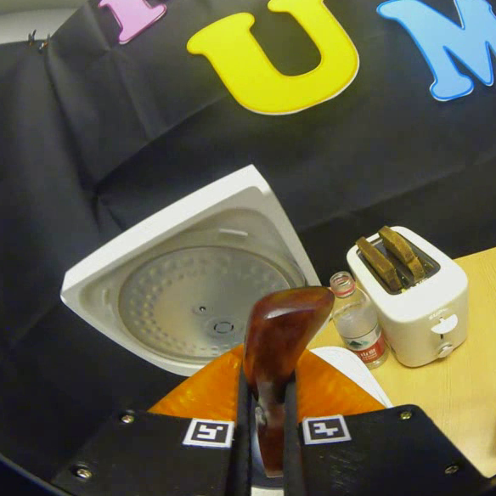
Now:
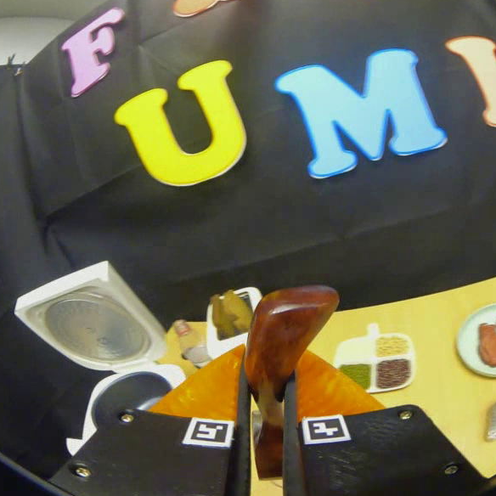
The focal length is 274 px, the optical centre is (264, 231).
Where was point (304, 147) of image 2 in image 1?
[421, 69]
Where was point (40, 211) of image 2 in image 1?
[86, 177]
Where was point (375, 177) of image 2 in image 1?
[491, 103]
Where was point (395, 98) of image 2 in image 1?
[488, 33]
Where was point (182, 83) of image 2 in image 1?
[272, 6]
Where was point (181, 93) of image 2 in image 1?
[272, 16]
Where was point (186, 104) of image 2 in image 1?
[280, 26]
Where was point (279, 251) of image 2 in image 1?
[412, 189]
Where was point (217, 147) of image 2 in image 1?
[326, 66]
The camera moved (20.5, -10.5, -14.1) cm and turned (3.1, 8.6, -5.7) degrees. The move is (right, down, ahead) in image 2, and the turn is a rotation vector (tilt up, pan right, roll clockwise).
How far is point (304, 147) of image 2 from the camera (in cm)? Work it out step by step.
In image 1: (421, 69)
Lens distortion: too large to triangulate
Depth ≈ 60.0 cm
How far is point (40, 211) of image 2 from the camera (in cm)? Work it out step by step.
In image 1: (86, 177)
Lens distortion: too large to triangulate
Depth ≈ 67.4 cm
